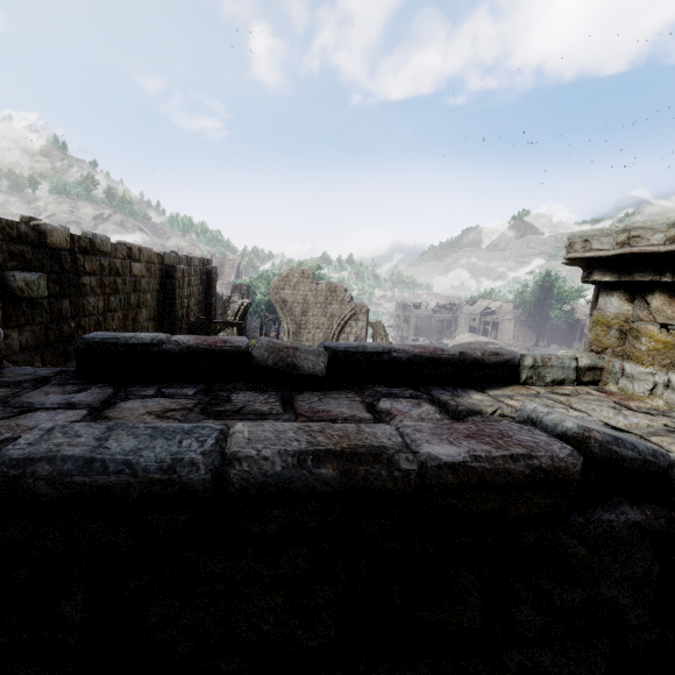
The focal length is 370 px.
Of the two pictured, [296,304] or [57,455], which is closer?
[57,455]

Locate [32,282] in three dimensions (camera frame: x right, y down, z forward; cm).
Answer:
(-475, -86, 596)

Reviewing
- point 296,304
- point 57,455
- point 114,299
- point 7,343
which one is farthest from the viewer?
point 296,304

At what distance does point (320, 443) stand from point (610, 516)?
1.09 meters

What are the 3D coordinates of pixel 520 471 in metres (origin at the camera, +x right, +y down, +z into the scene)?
(0.57, 0.42, 1.14)

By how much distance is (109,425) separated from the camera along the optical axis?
3.79 feet

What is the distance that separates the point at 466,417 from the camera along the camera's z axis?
87.9 inches

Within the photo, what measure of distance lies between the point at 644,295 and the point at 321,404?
2738mm

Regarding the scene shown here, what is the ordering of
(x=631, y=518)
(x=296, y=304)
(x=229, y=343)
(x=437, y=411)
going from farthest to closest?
(x=296, y=304), (x=229, y=343), (x=437, y=411), (x=631, y=518)

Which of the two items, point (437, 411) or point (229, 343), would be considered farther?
point (229, 343)

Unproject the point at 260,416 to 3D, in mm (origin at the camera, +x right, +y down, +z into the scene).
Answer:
(-422, 430, 2044)

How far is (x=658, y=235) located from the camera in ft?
8.38

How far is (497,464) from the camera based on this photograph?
1123mm

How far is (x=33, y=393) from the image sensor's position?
7.12 ft

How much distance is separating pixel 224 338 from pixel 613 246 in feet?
10.3

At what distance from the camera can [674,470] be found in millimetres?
1380

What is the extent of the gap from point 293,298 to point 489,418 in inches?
825

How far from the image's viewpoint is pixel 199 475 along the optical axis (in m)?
0.98

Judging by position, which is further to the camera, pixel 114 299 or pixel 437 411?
pixel 114 299

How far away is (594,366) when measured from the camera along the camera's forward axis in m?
3.24

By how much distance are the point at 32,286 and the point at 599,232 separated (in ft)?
24.7

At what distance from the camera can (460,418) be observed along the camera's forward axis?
7.23ft

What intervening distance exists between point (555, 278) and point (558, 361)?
6603 cm
